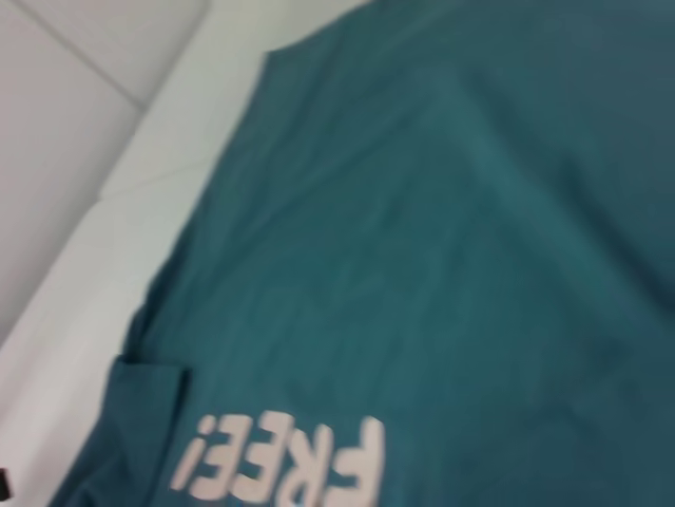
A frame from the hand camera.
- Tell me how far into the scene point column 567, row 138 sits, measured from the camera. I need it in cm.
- Around 35.0 centimeters.
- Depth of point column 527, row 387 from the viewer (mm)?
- It's about 278 millimeters away.
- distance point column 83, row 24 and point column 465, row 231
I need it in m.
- I'd say 0.855 meters.
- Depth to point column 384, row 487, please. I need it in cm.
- I'd say 30.2 centimeters.
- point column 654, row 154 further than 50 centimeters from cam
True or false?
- false
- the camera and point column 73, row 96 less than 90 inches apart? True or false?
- true
